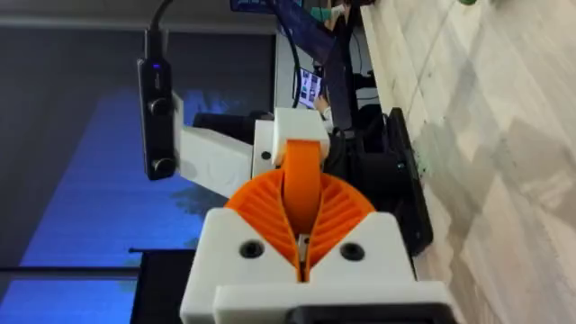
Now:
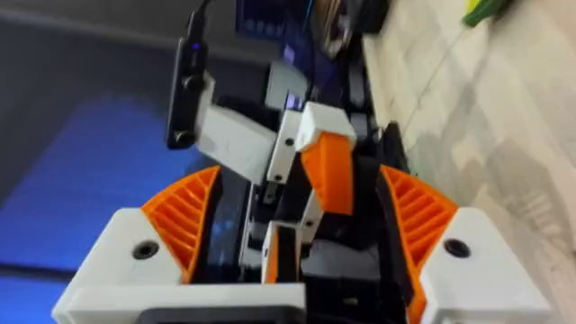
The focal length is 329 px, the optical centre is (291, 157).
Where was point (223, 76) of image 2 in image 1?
[228, 55]
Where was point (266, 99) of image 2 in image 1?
[276, 75]
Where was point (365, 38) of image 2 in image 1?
[363, 8]
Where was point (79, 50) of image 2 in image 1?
[84, 49]
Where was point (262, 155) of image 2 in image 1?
[243, 173]
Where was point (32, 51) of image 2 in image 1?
[40, 56]
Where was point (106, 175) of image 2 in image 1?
[129, 170]
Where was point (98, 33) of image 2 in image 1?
[99, 29]
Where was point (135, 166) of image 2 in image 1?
hidden
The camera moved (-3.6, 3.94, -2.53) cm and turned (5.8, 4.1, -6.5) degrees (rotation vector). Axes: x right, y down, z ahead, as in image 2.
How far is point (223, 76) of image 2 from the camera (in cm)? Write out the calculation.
In image 1: (228, 55)
Lens distortion: small
With the camera's turn undone = (228, 55) rotated by (-5.8, -4.1, 6.5) degrees = (215, 82)
Disparity in x = 215 - 223 = -8 px, too small to triangulate
Depth by eye ~ 185.3 cm
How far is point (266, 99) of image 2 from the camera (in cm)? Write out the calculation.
In image 1: (276, 75)
Lens distortion: small
With the camera's turn undone = (276, 75) rotated by (-5.8, -4.1, 6.5) degrees = (260, 107)
Disparity in y = 107 - 99 = 8 px, too small to triangulate
Depth by eye ~ 182.8 cm
